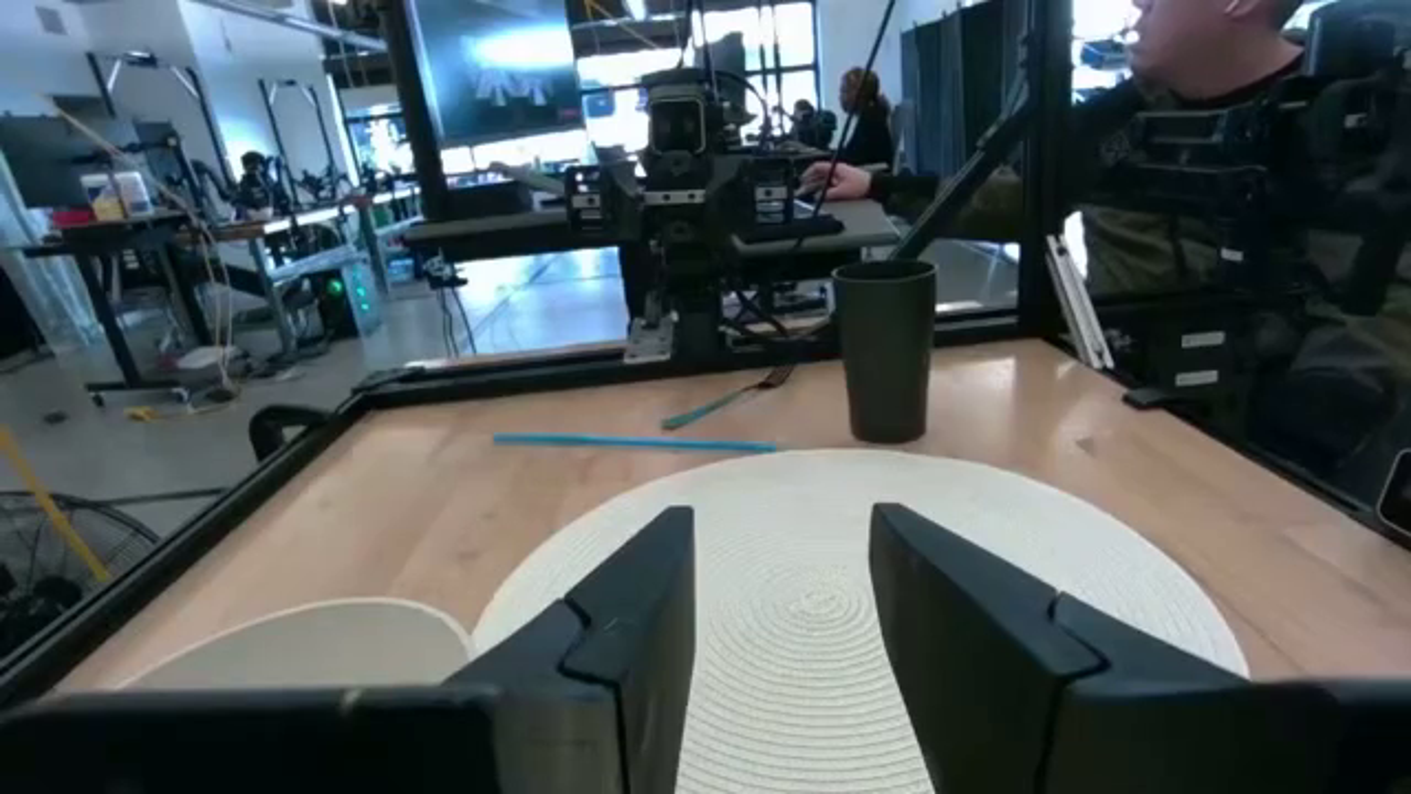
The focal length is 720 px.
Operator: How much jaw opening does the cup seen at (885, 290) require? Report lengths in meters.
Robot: roughly 0.064 meters
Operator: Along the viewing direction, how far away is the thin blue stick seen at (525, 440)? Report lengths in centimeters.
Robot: 63.6 centimeters, roughly.
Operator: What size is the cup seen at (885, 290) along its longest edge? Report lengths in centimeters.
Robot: About 14.0 centimeters.
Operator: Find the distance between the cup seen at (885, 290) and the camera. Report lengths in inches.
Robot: I'd say 19.8 inches.
